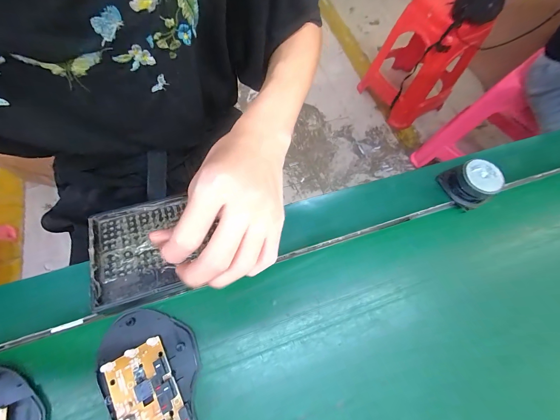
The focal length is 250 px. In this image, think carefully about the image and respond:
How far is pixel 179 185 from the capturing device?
388 mm

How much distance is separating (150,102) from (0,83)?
11.1cm

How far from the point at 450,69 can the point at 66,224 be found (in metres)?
1.508

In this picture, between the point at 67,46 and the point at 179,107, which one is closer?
the point at 67,46

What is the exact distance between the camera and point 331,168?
1162mm

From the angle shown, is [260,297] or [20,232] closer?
[260,297]

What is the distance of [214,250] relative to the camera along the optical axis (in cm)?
15.8

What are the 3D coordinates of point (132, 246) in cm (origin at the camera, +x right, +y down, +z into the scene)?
(-14.0, 3.5, 23.9)

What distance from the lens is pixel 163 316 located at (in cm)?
22.3

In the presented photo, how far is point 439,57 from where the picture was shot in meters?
1.068

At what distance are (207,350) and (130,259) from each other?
108mm

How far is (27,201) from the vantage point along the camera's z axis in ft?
3.207

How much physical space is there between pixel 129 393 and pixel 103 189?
11.28 inches

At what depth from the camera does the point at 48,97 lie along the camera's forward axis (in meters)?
0.226

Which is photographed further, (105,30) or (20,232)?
(20,232)

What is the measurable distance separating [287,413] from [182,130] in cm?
32.2

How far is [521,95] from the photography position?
2.662ft

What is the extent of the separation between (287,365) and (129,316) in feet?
0.471

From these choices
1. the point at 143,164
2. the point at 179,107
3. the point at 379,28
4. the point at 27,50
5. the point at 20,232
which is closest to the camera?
the point at 27,50

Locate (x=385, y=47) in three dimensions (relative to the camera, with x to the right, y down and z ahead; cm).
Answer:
(46.9, -72.5, 112.9)

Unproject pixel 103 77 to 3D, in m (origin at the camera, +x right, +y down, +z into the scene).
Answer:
(-0.160, -0.120, 0.228)

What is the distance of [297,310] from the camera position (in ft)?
0.776

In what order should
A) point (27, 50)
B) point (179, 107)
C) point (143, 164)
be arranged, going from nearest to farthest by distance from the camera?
point (27, 50) < point (179, 107) < point (143, 164)
